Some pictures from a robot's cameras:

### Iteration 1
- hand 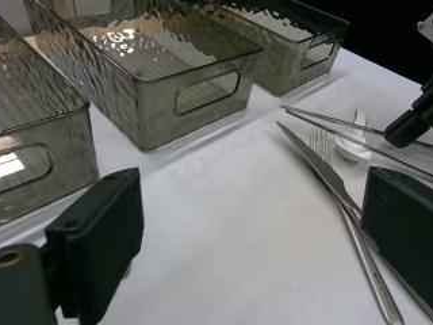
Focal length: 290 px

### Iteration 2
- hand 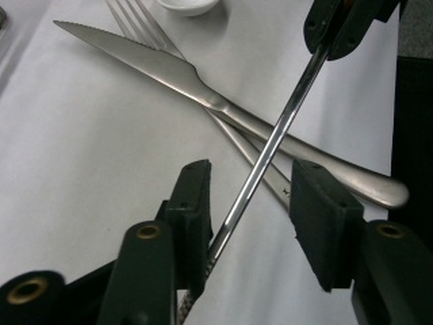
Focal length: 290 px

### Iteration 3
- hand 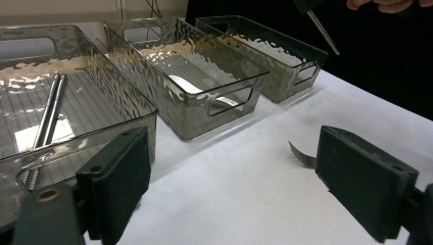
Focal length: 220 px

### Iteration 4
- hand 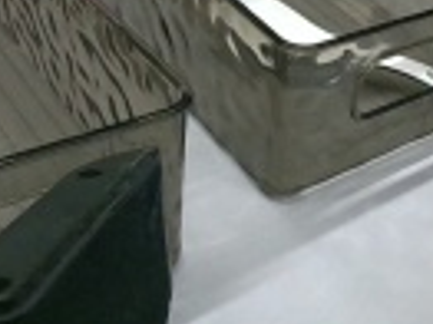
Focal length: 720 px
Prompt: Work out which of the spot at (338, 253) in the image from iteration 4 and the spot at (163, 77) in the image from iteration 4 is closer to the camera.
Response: the spot at (163, 77) in the image from iteration 4

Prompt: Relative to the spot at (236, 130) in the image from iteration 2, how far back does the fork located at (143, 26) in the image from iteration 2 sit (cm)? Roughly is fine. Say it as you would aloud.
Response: three centimetres

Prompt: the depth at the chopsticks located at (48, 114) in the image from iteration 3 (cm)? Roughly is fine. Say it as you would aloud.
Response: twenty-nine centimetres

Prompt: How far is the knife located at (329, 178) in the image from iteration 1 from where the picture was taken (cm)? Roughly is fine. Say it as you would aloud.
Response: twenty-seven centimetres

